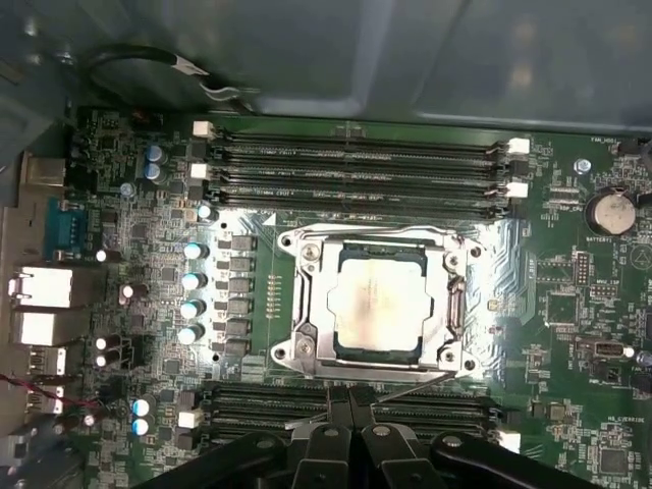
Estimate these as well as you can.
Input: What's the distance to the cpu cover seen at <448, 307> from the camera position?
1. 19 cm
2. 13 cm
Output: 1
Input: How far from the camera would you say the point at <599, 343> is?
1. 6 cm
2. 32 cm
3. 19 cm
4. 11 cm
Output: 3
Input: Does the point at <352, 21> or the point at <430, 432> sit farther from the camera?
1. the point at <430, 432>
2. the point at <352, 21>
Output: 1
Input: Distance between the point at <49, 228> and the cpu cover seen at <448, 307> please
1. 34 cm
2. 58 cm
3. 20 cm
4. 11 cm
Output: 3
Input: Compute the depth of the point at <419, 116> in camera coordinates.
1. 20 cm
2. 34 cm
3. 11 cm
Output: 1
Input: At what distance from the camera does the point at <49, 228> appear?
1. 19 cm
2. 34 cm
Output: 1
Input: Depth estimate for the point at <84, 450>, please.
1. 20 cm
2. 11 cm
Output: 1
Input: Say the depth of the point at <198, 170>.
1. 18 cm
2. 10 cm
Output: 1
